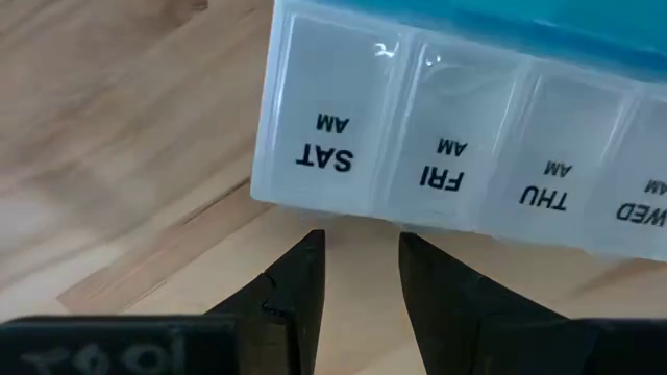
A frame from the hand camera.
The actual distance between the spot at pixel (246, 242) and the spot at pixel (576, 356) is close to 3.7 in.
Between the spot at pixel (125, 171) and the spot at pixel (576, 356), the nearer to the camera turns out to be the spot at pixel (576, 356).
Seen from the camera, of the spot at pixel (598, 276) and the spot at pixel (161, 139) the further one is the spot at pixel (598, 276).
Of the spot at pixel (246, 242) and the spot at pixel (598, 185), the camera is closer to the spot at pixel (598, 185).
The spot at pixel (598, 276) and the spot at pixel (247, 274) sit about 5.3 in from each other.
From where the picture was taken, the spot at pixel (247, 274) is about 4.6 in away.
